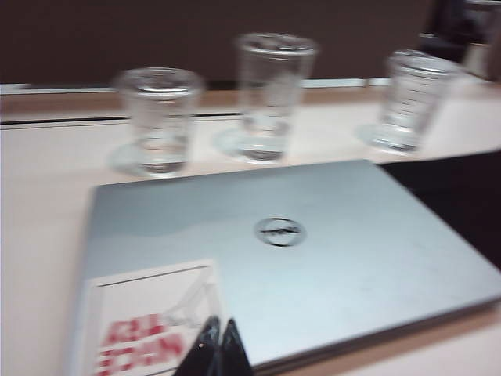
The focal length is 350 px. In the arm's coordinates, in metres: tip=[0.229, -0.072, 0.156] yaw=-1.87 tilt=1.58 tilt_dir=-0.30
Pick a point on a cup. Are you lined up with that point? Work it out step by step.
Cup: pixel (160, 97)
Going straight down, the gripper lands: below the picture
Error right in the picture ~ -0.090 m
Error up in the picture ~ 0.297 m
Picture right, in the arm's axes = (cos(yaw), sin(yaw)) = (cos(-1.87), sin(-1.87)) = (-0.295, -0.956)
Picture up, in the arm's axes = (-sin(yaw), cos(yaw)) = (0.956, -0.295)
Move = error right * picture right + error up * picture up = -0.090 * (-0.295, -0.956) + 0.297 * (0.956, -0.295) = (0.310, -0.002) m
New position = tip + move = (0.229, -0.072) + (0.310, -0.002) = (0.539, -0.074) m
Distance to move = sqrt(0.310**2 + (-0.002)**2) = 0.310 m
Lined up (within 0.02 m)? 0.310 >= 0.02, so no
